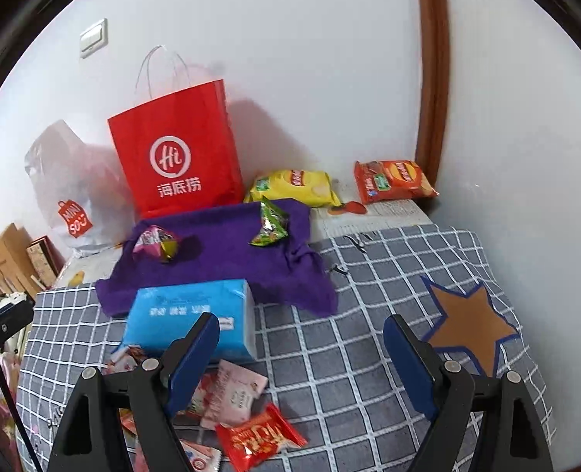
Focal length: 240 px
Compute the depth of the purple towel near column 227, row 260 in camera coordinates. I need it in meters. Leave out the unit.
0.373

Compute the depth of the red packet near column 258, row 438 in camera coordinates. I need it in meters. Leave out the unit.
0.152

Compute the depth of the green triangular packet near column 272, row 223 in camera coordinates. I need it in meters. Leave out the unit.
0.374

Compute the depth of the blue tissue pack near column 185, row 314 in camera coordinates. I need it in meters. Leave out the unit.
0.230

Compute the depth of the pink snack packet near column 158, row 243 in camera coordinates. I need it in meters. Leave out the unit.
0.339

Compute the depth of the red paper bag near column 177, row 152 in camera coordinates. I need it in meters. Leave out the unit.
0.381

